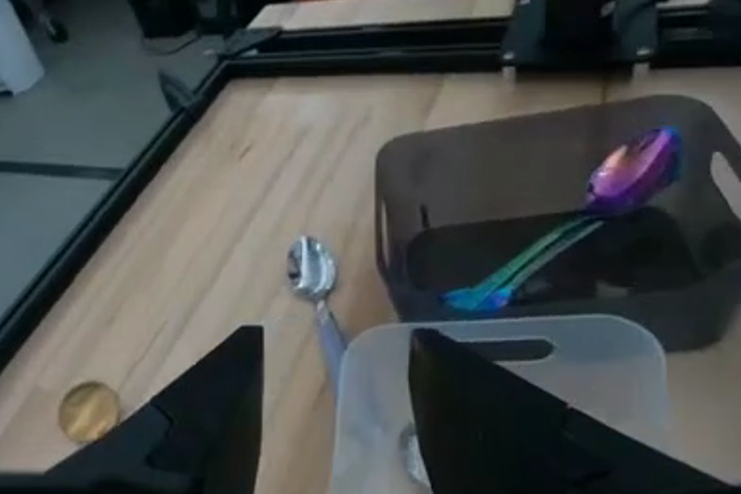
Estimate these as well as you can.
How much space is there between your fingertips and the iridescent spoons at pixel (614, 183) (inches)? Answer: 13in
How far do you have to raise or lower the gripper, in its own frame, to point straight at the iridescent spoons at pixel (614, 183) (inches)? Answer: 1in down
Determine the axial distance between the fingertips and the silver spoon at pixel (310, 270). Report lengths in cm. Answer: 31cm
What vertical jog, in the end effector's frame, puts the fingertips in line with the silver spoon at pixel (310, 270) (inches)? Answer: 4in down
